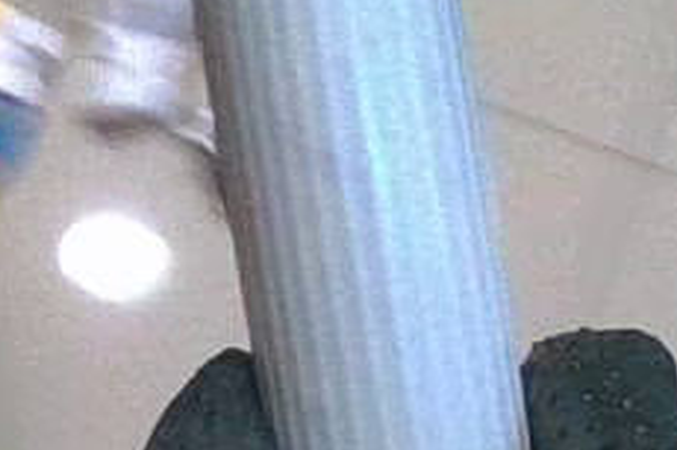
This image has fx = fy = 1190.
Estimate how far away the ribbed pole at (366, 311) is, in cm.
9.3
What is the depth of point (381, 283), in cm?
8.7
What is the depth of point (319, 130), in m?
0.088
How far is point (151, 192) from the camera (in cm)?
108.7
